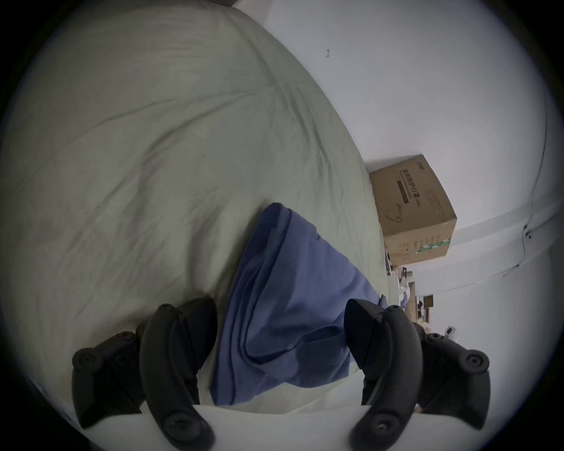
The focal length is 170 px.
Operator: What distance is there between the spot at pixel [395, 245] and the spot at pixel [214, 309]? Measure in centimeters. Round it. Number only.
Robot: 112
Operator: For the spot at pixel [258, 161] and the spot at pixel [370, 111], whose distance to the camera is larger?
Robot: spot at pixel [370, 111]
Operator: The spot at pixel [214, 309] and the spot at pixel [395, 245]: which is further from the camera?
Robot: spot at pixel [395, 245]
